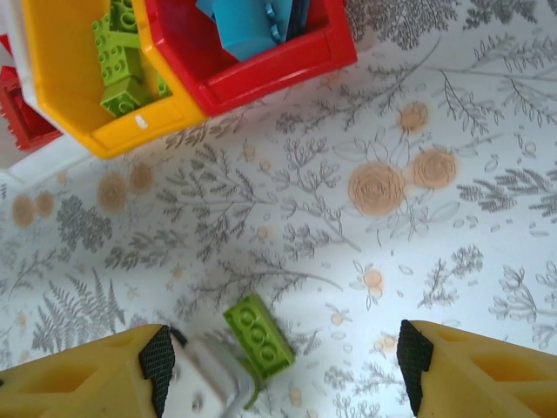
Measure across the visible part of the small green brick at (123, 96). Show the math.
Real span ≈ 3.9 cm
Edges: (102, 107), (143, 88)
Span in the image = √((143 − 102)² + (107 − 88)²) = 45 px
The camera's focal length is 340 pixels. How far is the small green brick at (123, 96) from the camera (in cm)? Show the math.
Distance from the camera = focal length × real span ÷ span in the image = 340 × 3.9 ÷ 45 = 29.5 cm
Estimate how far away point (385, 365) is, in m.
0.25
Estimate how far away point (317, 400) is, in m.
0.27
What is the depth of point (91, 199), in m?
0.36
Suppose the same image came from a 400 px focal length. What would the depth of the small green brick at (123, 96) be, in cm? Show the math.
Distance from the camera = focal length × real span ÷ span in the image = 400 × 3.9 ÷ 45 = 34.7 cm
